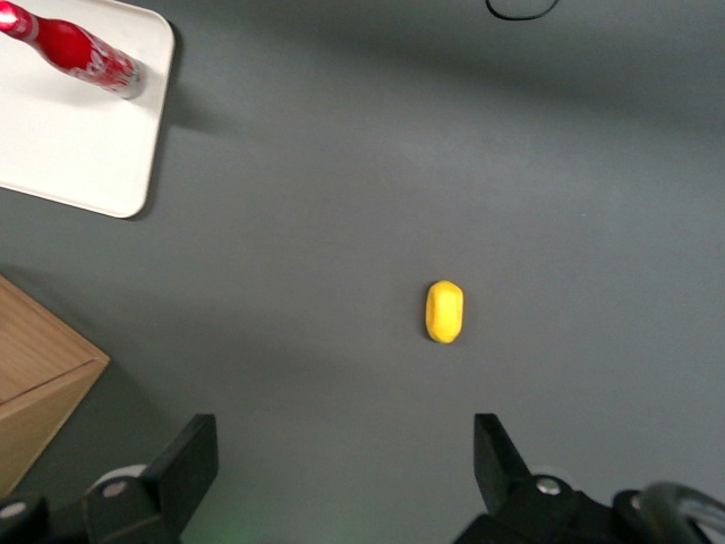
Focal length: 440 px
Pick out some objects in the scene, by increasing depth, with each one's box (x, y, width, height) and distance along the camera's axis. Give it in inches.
1. red bottle: [0, 1, 145, 98]; 17.4 in
2. wooden box: [0, 277, 109, 221]; 20.8 in
3. yellow oblong object: [426, 280, 38, 63]; 21.8 in
4. white tray: [0, 0, 174, 218]; 22.7 in

